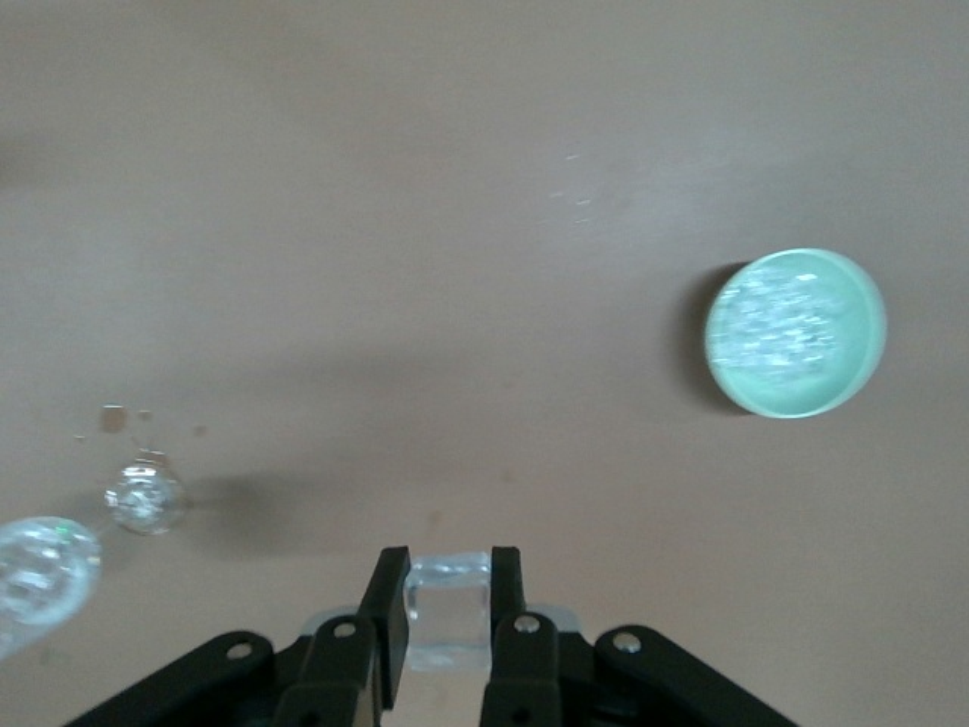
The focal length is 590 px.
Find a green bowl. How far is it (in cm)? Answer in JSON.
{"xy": [795, 324], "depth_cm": 48.9}
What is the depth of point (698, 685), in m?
0.10
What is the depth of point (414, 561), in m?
0.16
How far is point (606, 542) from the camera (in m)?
0.54
